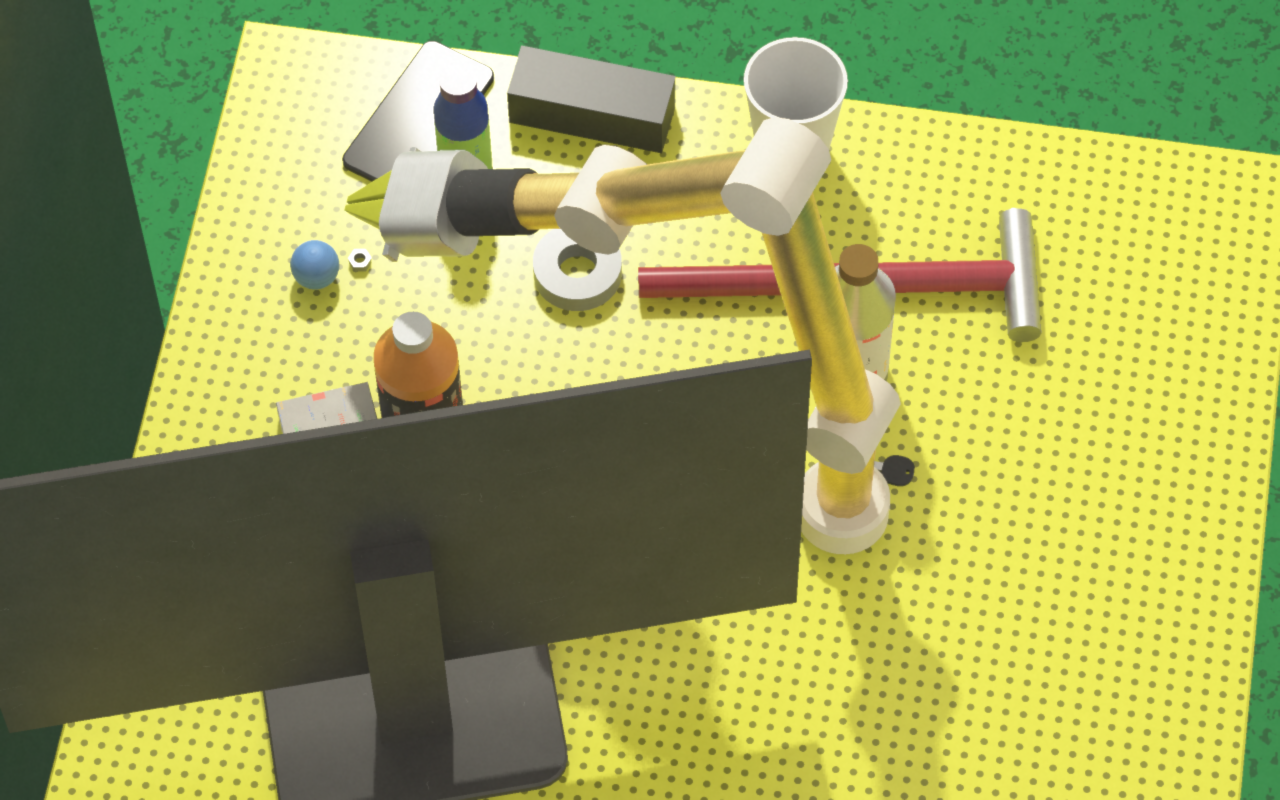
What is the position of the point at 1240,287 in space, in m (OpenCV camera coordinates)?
(0.485, -0.091, 3.077)

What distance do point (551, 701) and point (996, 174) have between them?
1.965ft

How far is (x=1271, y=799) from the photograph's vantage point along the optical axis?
3716 mm

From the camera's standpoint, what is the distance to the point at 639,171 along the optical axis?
2.744m

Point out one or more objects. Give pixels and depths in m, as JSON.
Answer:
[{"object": "bottle", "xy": [416, 367], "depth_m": 2.916}]

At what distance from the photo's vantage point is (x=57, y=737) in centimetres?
350.5

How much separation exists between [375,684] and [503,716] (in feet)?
0.457

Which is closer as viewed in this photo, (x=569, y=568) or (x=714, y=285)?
(x=569, y=568)

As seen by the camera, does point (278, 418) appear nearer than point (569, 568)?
No

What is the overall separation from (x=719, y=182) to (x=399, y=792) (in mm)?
548

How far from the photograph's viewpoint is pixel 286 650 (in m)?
2.769

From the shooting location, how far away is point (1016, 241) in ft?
10.069

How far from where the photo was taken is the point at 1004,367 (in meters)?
3.042

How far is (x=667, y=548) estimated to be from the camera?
273.7cm

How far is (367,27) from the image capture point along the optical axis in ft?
13.688

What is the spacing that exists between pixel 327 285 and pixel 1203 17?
1440mm

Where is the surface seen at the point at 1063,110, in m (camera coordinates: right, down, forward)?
(0.457, -0.312, 4.112)

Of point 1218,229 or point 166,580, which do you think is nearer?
point 166,580
